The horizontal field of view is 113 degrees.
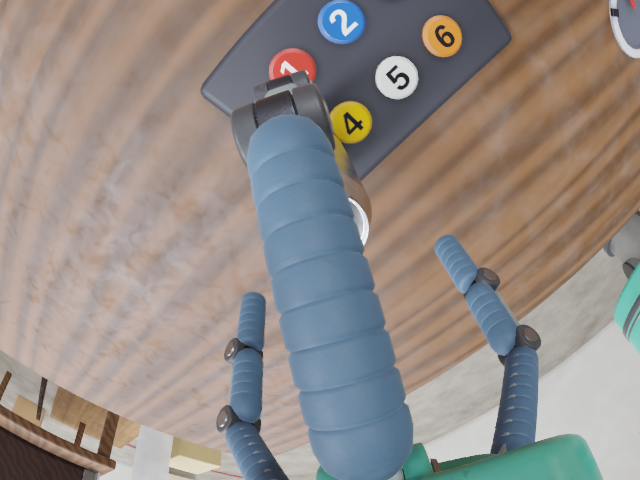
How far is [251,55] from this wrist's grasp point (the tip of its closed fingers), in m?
0.172

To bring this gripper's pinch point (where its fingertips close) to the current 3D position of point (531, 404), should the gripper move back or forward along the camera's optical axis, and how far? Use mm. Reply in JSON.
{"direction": "back", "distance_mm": 86}

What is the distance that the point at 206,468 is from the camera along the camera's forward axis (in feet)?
6.935

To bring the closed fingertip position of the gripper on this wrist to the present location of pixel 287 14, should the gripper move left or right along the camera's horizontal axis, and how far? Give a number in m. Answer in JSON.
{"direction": "left", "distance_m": 0.034}

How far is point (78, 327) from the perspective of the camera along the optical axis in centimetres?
41.6

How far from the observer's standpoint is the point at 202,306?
40.7cm

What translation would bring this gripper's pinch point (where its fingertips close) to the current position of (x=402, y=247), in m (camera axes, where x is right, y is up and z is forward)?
(0.092, -0.017, 0.206)

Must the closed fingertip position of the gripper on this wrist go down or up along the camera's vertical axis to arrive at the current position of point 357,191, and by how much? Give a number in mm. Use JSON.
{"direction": "up", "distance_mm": 21}

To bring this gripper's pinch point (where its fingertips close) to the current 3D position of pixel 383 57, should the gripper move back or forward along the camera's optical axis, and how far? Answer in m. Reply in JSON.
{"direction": "forward", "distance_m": 0.073}

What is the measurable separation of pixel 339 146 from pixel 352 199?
83mm

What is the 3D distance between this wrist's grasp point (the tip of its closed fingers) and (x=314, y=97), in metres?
0.122

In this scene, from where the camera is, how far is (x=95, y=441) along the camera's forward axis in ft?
8.570

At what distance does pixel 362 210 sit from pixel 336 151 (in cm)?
6.3

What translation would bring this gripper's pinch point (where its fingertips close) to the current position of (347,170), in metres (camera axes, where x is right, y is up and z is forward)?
(0.010, 0.036, 0.024)

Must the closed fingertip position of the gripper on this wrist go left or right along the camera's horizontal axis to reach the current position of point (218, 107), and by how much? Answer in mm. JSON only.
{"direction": "left", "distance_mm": 98}

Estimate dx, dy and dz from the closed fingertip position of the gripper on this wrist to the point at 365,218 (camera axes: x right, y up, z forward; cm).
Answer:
(1.9, 0.5, 1.3)

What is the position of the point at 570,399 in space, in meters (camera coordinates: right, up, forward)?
(2.337, -1.488, 2.147)

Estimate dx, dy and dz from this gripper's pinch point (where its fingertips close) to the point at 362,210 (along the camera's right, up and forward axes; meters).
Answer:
(0.017, 0.009, 0.009)

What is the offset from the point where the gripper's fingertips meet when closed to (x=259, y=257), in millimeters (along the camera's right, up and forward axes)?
(-77, -28, 194)

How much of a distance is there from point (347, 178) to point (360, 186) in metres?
0.010
